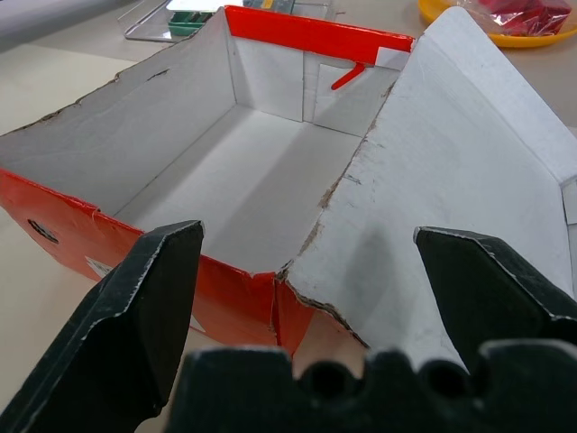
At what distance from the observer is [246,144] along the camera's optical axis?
0.276m

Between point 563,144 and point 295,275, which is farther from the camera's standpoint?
point 563,144

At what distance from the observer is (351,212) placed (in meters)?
0.111

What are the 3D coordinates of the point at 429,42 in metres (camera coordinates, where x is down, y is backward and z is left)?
(-0.097, -0.200, -0.080)

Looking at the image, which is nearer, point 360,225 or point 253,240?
point 360,225

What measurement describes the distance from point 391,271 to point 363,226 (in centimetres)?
2.0

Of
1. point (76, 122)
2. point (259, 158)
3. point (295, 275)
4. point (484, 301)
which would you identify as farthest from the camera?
point (259, 158)

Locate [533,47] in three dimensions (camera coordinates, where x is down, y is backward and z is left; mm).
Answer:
(-187, -396, -275)

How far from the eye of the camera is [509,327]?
0.066 m

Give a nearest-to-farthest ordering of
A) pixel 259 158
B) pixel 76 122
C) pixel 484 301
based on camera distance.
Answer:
pixel 484 301 → pixel 76 122 → pixel 259 158

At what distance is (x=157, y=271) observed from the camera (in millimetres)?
67

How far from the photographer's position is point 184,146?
27.0cm

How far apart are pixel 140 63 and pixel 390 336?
0.202m

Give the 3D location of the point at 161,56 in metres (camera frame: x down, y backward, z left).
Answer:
(-0.102, -0.227, 0.079)

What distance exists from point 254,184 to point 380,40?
0.404 ft

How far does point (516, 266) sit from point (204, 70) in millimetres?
256

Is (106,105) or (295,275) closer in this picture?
(295,275)

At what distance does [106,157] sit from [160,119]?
0.161ft

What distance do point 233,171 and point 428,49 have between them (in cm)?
14.2

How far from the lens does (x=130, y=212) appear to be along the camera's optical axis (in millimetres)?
225

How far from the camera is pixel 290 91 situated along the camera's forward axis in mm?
283

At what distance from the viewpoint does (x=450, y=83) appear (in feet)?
0.658

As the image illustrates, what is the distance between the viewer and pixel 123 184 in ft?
0.743
